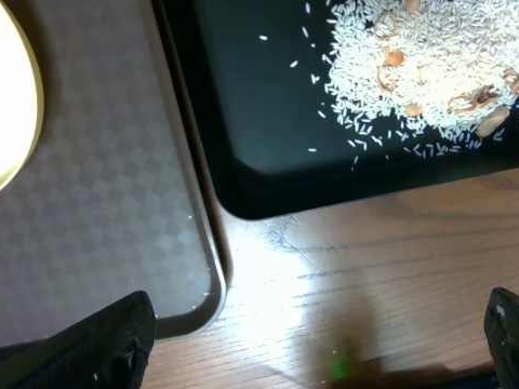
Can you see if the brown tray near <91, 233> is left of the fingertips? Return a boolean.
true
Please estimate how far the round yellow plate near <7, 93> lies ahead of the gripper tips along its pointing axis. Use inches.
7.1
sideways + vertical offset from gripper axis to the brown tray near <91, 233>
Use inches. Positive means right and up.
-7.0, -2.9
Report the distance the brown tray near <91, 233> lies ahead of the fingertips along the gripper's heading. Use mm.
166
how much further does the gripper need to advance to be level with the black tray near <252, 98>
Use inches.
7.5
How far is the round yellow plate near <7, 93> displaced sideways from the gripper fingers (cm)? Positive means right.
-21.9
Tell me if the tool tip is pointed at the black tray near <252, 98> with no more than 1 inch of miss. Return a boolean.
false
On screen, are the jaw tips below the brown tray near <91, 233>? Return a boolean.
true
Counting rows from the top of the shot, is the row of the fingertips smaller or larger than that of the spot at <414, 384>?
smaller
